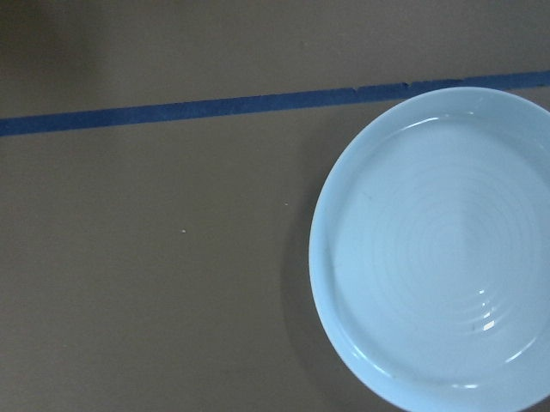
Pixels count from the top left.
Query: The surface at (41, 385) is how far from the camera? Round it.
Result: 22 cm
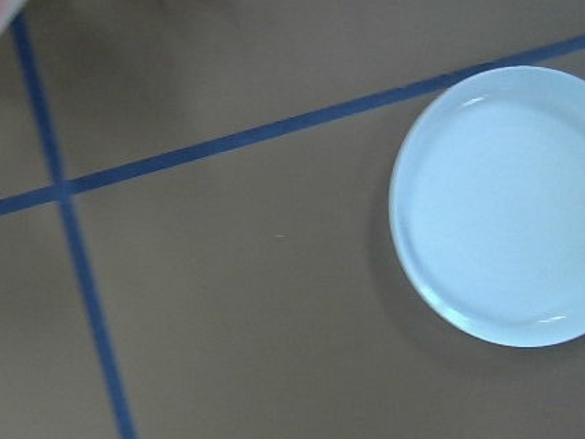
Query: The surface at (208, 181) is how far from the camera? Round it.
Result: 42 cm
